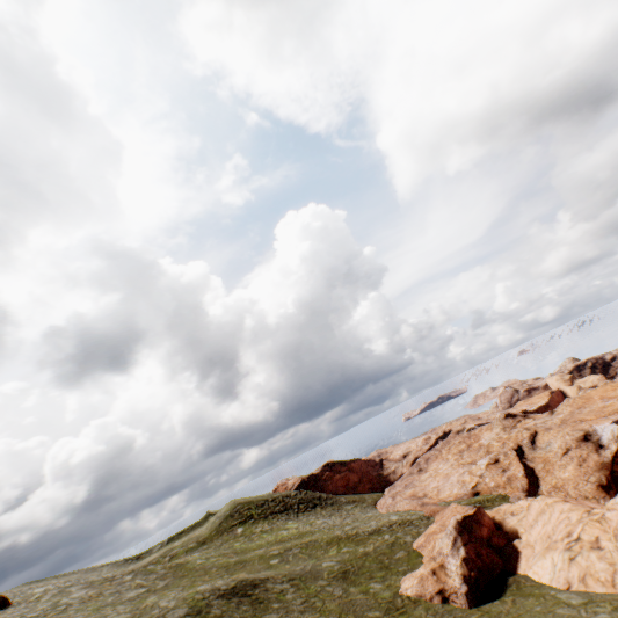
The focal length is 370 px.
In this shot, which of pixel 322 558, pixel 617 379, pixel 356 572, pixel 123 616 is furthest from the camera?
pixel 617 379

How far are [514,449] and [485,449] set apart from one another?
4.70 metres

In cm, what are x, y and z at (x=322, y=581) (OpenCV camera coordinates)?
(104, 1840, 2522)

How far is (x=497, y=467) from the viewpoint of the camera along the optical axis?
1732 inches

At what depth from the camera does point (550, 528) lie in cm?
2417

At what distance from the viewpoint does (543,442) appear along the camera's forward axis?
45311 mm

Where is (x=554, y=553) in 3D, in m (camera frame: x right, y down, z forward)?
(14.57, 14.50, 21.33)

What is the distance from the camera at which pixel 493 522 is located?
31.0 meters

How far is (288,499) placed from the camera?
2271 inches

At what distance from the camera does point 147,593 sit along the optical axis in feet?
97.7

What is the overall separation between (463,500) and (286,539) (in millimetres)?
19926

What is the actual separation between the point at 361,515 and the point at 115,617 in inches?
1296

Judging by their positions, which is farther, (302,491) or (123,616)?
(302,491)

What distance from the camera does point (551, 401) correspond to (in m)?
76.6

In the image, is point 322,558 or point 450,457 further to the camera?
point 450,457

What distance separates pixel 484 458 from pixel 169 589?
3726 centimetres

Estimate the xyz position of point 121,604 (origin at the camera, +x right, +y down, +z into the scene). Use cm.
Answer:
(-1341, 2137, 2783)

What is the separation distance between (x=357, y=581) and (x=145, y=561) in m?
42.6

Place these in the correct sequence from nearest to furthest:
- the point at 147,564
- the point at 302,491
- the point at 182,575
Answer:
the point at 182,575, the point at 147,564, the point at 302,491

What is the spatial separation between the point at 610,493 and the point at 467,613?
23691 mm

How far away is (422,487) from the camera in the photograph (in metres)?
50.0

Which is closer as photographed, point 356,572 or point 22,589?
point 356,572

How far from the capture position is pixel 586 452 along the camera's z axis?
3658 centimetres
